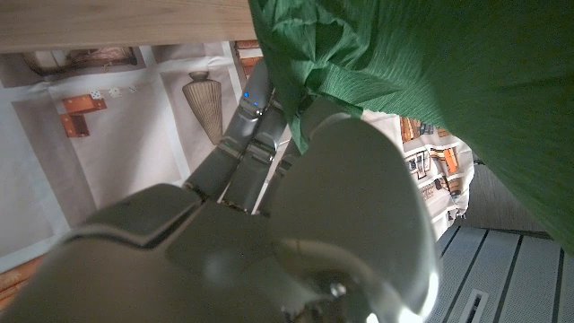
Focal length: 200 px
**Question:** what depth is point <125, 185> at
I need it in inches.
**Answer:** Approximately 13.1 inches.

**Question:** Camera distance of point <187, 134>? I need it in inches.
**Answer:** Approximately 15.3 inches.

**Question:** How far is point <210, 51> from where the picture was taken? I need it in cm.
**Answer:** Approximately 40.0 centimetres.

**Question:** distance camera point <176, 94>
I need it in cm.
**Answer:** Approximately 37.2 centimetres.

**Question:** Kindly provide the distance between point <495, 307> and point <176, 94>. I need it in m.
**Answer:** Approximately 1.894 metres.

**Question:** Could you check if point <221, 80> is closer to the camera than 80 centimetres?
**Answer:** Yes.

